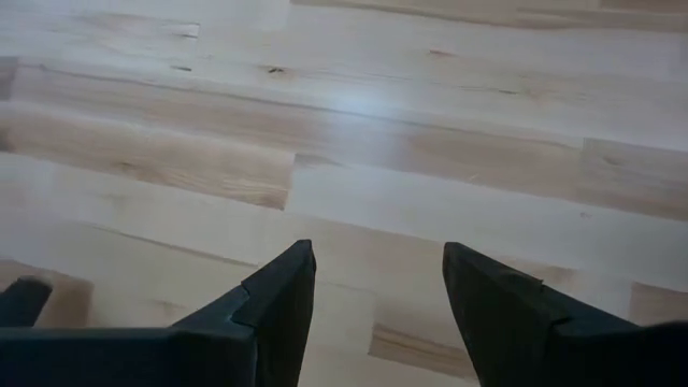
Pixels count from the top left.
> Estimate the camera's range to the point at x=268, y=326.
Roughly 66 mm
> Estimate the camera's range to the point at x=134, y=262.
Roughly 274 mm
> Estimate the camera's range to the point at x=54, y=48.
Roughly 294 mm
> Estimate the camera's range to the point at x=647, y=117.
Roughly 227 mm
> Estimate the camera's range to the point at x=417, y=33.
Roughly 251 mm
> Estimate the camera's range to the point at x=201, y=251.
Roughly 267 mm
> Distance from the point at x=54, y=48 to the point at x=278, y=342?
Roughly 359 mm
